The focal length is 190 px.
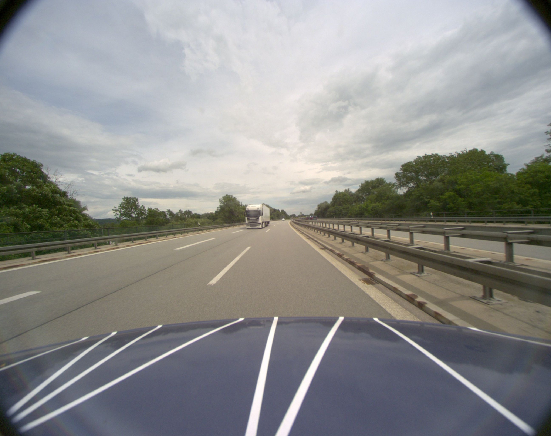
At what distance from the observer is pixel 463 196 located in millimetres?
33897

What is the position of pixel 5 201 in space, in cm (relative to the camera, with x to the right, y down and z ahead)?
(-2626, -180, 1875)

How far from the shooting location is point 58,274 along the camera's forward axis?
6.34 metres

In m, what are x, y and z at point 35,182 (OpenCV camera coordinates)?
(-23.30, -3.62, 18.72)

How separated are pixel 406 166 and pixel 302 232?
51023 millimetres

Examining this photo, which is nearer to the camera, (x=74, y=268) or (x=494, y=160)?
(x=74, y=268)

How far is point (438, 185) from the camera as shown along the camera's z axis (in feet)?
121

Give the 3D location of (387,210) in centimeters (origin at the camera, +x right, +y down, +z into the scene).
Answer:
(3383, -288, 5920)

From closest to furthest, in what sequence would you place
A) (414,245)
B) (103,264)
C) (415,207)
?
(414,245) → (103,264) → (415,207)

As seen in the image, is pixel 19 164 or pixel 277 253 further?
pixel 19 164

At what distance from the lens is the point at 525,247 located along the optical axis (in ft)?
10.8

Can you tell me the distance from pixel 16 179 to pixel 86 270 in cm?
2133

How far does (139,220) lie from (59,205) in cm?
4178

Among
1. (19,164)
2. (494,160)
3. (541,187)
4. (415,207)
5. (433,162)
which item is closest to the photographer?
(19,164)

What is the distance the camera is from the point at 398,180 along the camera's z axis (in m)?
52.5

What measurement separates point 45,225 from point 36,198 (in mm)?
4057

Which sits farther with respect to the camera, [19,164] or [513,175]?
[513,175]

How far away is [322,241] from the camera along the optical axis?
11.7 metres

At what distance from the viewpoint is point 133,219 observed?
185ft

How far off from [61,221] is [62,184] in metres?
10.7

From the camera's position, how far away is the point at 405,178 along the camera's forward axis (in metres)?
51.9

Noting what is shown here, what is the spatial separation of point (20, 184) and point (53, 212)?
3.28 m

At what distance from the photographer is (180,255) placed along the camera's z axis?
30.2 ft
